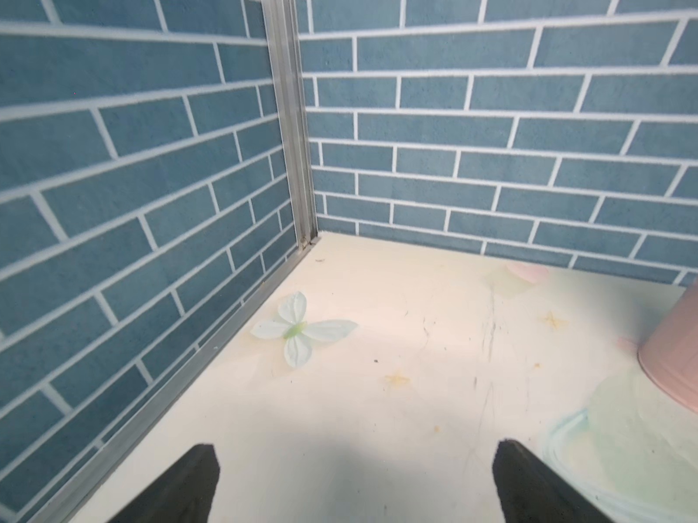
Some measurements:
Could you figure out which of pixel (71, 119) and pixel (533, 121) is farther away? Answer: pixel (533, 121)
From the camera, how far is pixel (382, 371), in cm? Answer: 27.3
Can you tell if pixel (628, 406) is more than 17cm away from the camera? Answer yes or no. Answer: Yes.
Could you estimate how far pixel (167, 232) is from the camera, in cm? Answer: 31.2
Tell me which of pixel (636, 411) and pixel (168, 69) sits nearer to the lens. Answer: pixel (636, 411)
